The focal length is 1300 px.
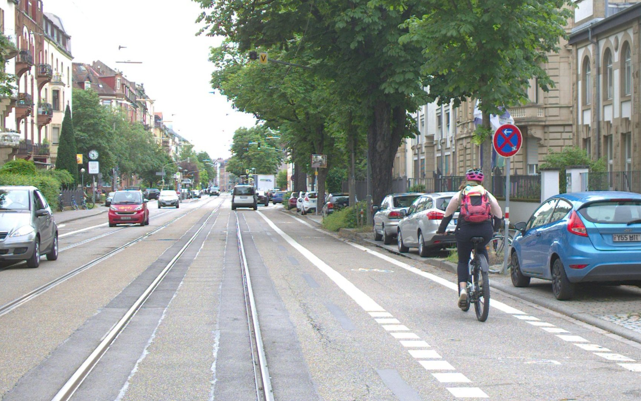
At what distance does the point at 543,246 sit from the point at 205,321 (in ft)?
21.1

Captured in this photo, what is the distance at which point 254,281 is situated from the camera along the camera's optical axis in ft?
67.9

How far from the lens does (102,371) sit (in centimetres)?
1062

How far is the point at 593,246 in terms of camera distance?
56.4 ft

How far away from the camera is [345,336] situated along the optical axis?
1317cm

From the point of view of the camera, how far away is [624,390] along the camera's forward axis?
400 inches

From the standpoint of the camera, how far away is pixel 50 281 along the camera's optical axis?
819 inches

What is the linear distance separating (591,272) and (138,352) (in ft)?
24.1

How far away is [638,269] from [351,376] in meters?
7.66

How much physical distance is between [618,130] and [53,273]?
34.4 metres

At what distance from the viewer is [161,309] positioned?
1598 centimetres

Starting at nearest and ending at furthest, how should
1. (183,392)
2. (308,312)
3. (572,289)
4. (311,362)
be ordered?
(183,392)
(311,362)
(308,312)
(572,289)

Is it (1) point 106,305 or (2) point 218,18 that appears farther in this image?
(2) point 218,18

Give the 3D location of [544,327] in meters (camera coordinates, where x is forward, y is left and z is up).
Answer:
(14.56, -2.51, -1.41)

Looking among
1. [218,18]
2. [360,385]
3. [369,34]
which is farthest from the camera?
[218,18]

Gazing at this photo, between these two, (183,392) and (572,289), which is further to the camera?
(572,289)

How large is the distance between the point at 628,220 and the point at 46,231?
1212 cm

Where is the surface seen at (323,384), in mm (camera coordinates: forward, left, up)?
(9998, -21, -1409)

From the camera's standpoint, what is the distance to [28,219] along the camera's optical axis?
25.0 meters

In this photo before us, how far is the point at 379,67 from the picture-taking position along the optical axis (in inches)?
1652

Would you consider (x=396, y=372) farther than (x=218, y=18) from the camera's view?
No

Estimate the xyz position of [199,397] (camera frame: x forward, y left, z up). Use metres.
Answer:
(9.24, 0.86, -1.39)

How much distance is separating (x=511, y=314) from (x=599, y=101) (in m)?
41.4
